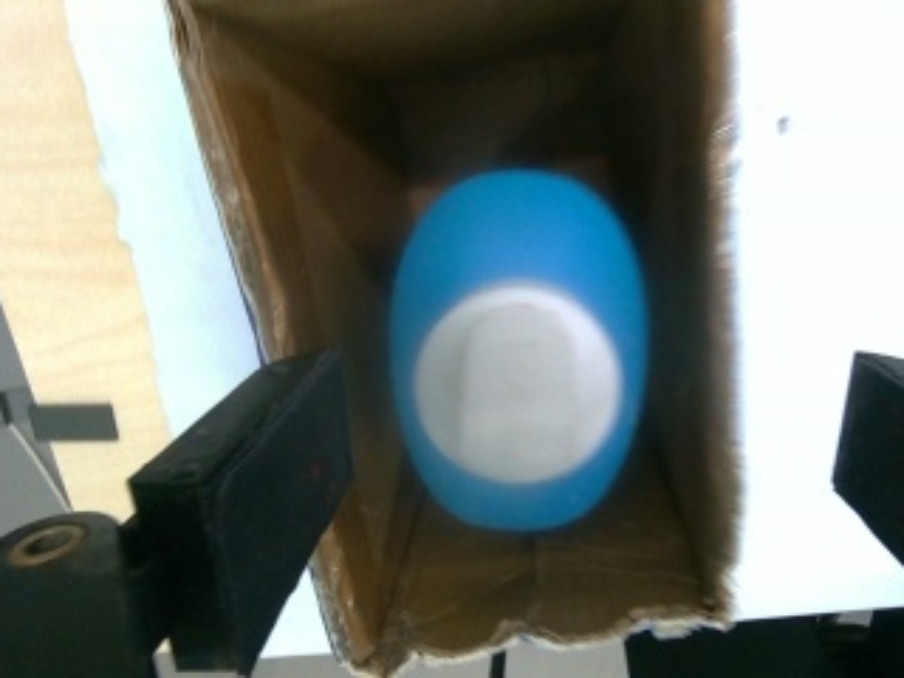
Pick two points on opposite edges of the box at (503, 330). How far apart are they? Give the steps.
Actual span ≈ 9.9 cm
Endpoints: (262, 336), (728, 326)
Span in the image = √((728 - 262)² + (336 - 326)²) = 466 px
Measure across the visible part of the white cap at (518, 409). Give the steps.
Actual span ≈ 4.0 cm
Endpoints: (518, 286), (518, 481)
Span in the image = 481 - 286 = 195 px
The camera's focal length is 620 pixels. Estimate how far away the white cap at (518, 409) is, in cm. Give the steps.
Depth = focal length × actual span / span in the image = 620 × 4.0 / 195 = 12.7 cm
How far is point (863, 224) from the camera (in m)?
0.311
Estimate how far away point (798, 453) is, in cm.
34.1
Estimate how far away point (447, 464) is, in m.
0.127
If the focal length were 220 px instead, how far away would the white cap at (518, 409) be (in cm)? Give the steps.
Depth = focal length × actual span / span in the image = 220 × 4.0 / 195 = 4.5 cm
